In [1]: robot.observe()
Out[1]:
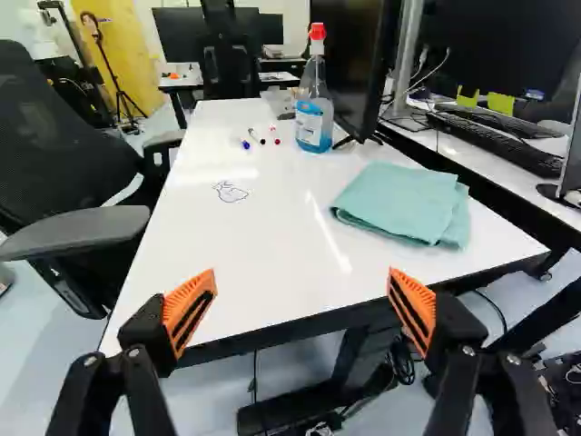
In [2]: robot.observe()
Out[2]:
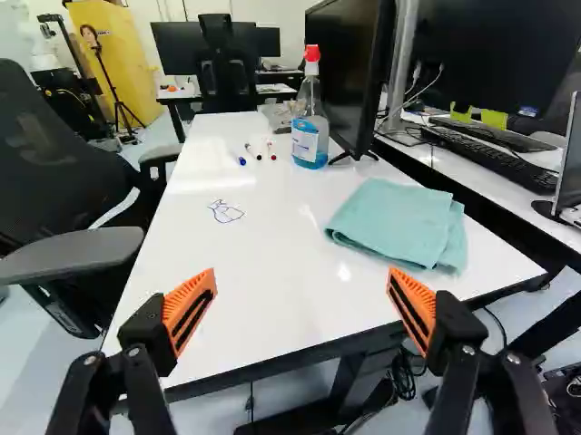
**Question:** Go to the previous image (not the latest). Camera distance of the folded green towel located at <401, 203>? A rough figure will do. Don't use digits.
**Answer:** thirty-eight centimetres

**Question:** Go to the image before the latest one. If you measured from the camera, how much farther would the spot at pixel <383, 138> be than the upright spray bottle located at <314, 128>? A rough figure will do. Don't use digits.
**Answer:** twenty-one centimetres

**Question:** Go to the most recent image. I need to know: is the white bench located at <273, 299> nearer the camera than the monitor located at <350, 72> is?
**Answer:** yes

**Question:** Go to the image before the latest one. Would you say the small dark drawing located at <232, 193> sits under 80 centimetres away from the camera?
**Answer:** yes

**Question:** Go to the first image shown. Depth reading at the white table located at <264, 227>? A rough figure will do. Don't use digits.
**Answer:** thirty-five centimetres

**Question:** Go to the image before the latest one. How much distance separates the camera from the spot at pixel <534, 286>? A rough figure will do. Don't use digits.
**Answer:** one hundred nineteen centimetres

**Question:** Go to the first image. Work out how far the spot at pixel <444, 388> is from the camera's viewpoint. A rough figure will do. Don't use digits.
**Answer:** nine centimetres

